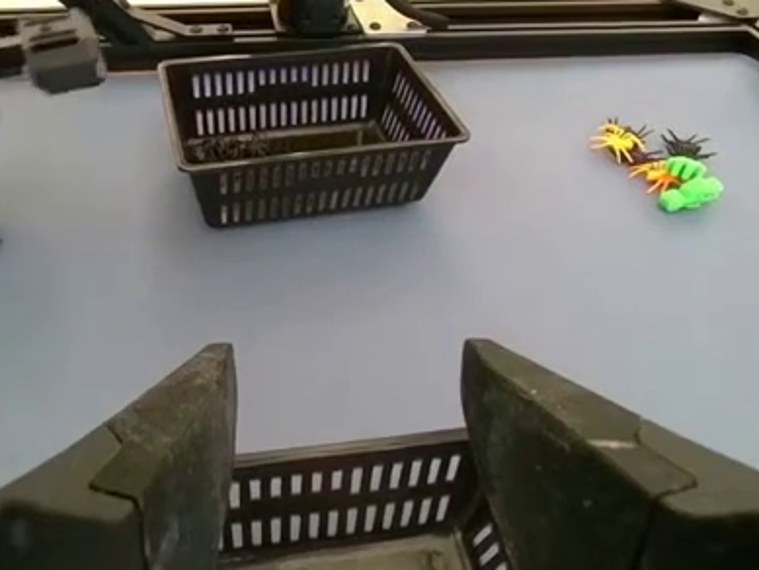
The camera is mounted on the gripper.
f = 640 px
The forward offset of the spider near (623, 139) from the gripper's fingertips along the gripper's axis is 33.0 centimetres.
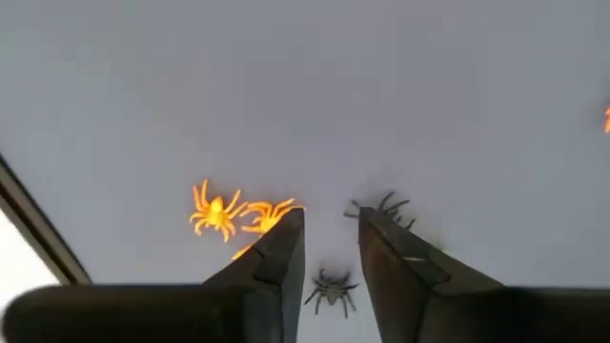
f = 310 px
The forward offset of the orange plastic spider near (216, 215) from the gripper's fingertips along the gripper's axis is 4.9 centimetres.
